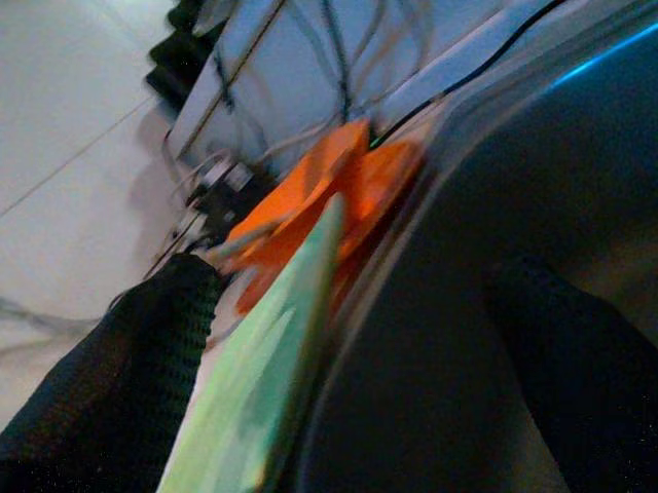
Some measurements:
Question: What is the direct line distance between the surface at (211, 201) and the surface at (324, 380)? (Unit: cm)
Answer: 54.2

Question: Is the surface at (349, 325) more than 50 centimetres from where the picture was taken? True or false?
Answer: false

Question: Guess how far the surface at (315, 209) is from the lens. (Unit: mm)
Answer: 313

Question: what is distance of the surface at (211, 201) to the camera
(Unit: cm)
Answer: 72.6

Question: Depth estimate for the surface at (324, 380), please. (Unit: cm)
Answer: 24.7

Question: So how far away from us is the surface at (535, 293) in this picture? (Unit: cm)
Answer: 8.0

